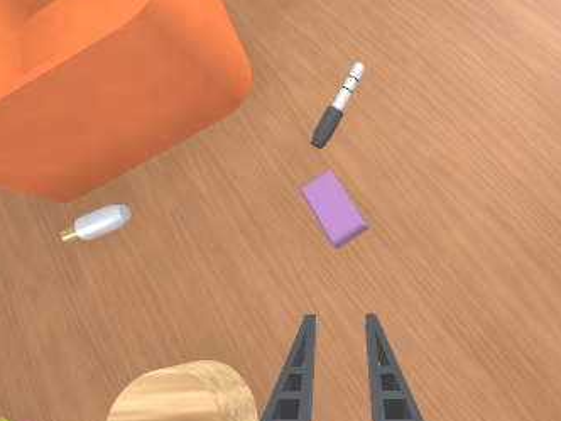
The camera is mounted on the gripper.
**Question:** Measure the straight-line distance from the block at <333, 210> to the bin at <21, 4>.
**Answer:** about 29.4 cm

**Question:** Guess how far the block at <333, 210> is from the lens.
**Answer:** about 20.2 cm

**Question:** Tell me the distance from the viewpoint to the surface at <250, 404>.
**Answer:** about 20.9 cm

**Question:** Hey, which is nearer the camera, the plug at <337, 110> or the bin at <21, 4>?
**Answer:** the plug

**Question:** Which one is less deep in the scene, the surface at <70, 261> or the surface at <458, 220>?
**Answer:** the surface at <458, 220>

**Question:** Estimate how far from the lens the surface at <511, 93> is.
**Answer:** about 19.4 cm

